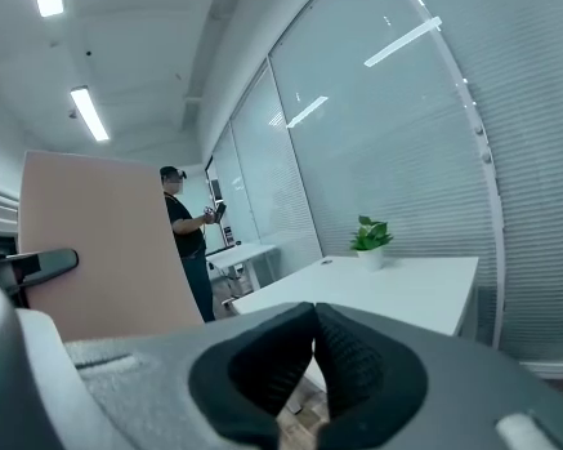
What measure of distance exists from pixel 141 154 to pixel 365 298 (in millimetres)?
4773

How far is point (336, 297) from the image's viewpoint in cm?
64.1

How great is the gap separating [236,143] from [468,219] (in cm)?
237.1

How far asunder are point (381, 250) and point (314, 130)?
0.861 meters

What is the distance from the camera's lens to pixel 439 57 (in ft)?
1.433

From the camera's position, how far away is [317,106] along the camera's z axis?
105.9cm

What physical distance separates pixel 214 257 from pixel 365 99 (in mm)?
2340

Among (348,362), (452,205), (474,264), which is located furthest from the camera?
(452,205)

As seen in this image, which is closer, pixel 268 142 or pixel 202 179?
pixel 268 142

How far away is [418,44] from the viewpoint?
1.578 ft

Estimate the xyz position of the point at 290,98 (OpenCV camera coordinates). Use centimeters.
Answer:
(4.1, -91.6, 124.9)

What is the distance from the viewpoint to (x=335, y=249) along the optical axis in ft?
4.212

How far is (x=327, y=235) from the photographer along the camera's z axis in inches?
51.72

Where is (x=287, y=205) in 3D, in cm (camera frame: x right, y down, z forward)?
(5.3, -16.4, 165.3)

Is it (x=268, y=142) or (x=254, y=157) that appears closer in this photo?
(x=268, y=142)

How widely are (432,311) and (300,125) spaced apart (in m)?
1.280

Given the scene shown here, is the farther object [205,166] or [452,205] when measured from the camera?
[205,166]

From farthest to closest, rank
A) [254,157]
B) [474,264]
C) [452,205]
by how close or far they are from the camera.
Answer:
1. [254,157]
2. [452,205]
3. [474,264]

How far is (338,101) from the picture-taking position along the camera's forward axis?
0.923 m

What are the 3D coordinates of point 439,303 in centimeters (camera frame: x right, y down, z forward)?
(38.8, 21.0, 37.8)

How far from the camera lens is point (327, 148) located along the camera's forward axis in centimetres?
109.6

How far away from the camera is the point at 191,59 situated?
212.3 centimetres

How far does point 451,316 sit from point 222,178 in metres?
3.255
